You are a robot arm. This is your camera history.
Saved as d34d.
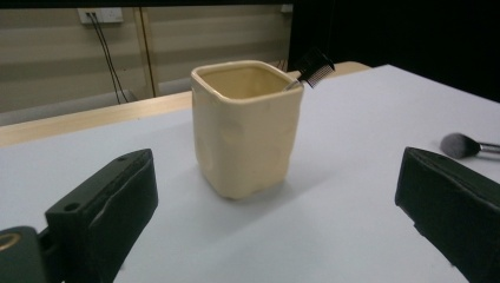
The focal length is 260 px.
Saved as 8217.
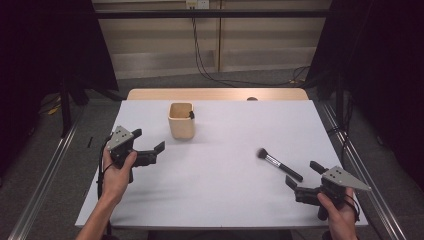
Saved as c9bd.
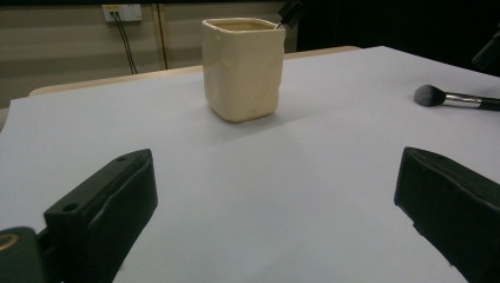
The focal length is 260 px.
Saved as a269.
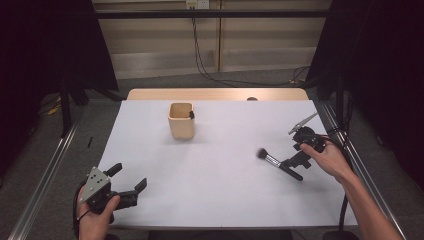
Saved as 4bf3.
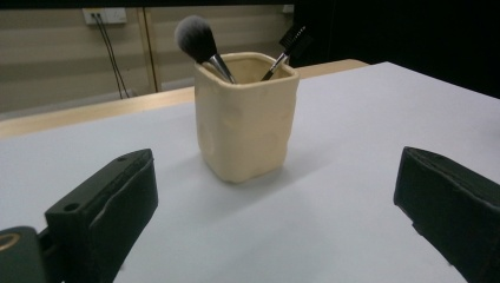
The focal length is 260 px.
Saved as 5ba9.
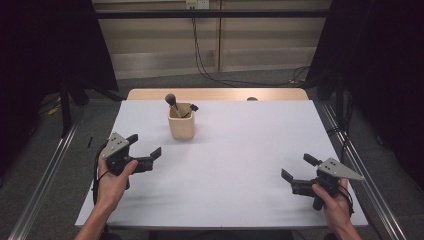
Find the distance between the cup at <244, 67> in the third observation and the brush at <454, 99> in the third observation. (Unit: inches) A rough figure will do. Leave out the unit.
13

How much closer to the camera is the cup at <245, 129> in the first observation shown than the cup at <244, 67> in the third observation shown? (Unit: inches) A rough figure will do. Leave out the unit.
3

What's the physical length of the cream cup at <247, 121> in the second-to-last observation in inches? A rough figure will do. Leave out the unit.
5

